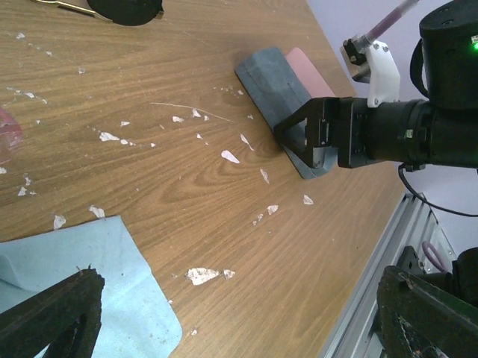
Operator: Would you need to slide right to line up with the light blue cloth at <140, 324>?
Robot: no
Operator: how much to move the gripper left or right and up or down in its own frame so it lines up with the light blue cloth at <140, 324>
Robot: It's 6.3 cm left and 9.0 cm down.
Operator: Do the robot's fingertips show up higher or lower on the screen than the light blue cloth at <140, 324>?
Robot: The robot's fingertips are higher in the photo.
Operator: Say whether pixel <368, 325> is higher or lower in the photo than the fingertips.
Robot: Pixel <368, 325> is lower in the photo.
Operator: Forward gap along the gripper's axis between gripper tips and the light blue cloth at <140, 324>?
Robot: That'd be 5.7 cm.
